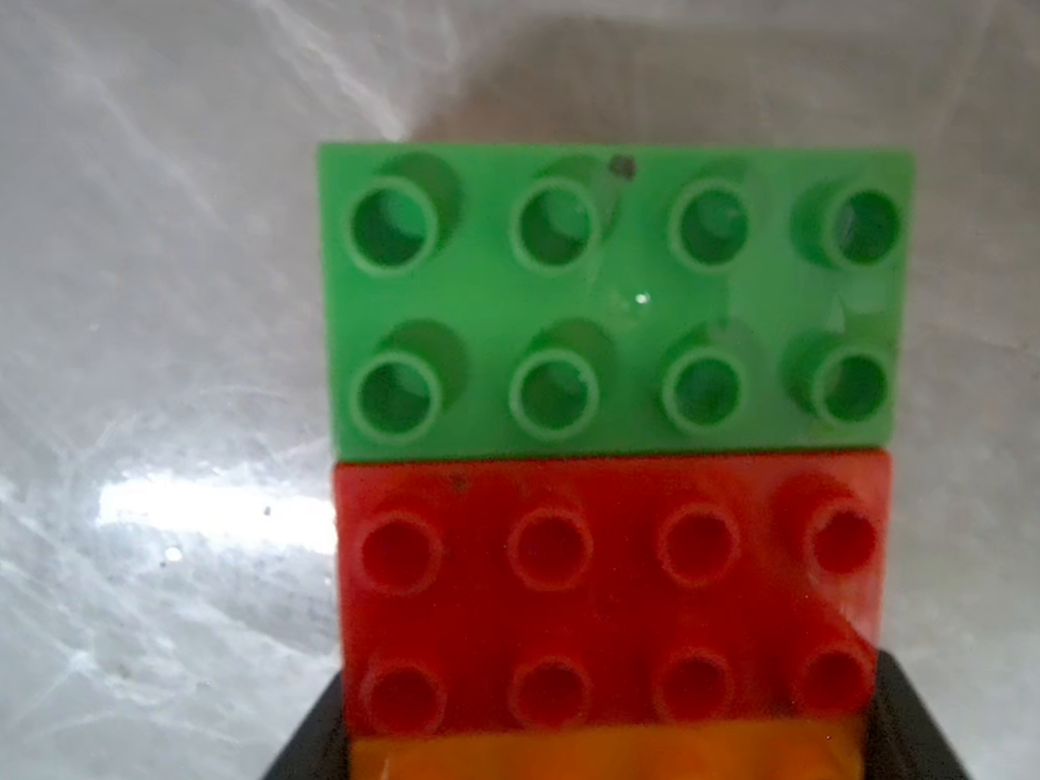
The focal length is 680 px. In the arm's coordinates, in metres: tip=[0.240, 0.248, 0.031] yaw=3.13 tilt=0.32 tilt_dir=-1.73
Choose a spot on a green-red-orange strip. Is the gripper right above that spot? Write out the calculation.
Green-red-orange strip: at (613, 308)
Where the gripper would land: (564, 708)
Error right in the picture: about 0.004 m
Error up in the picture: about 0.055 m
Picture right, in the arm's axes = (cos(yaw), sin(yaw)) = (cos(3.13), sin(3.13)) = (-1.000, 0.012)
Picture up, in the arm's axes = (-sin(yaw), cos(yaw)) = (-0.012, -1.000)
Move = error right * picture right + error up * picture up = 0.004 * (-1.000, 0.012) + 0.055 * (-0.012, -1.000) = (-0.005, -0.055) m
Target = tip + move = (0.240, 0.248) + (-0.005, -0.055) = (0.235, 0.193) m
Distance to move = sqrt((-0.005)^2 + (-0.055)^2) = 0.055 m
Lined up (within 0.02 m)? 0.055 >= 0.02, so no
